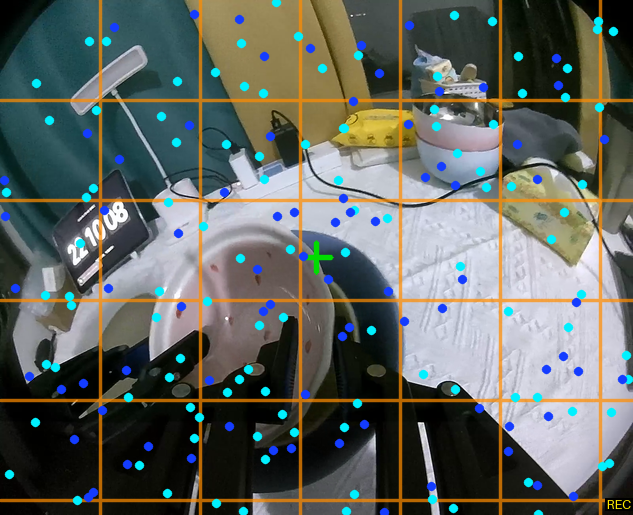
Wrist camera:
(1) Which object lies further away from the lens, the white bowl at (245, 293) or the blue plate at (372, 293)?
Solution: the white bowl
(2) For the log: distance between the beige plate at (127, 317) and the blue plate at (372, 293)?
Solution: 12.3 inches
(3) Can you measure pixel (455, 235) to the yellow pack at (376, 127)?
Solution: 8.5 inches
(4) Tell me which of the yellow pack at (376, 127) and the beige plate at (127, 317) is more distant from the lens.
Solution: the yellow pack
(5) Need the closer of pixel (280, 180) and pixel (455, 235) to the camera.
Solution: pixel (455, 235)
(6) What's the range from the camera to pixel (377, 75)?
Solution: 20.5 inches
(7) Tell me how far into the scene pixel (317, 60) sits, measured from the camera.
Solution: 11.6 inches
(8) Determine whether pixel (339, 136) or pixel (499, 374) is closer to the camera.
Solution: pixel (499, 374)
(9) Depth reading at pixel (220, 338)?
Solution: 5.6 inches
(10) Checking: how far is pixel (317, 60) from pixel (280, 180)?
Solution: 8.5 inches
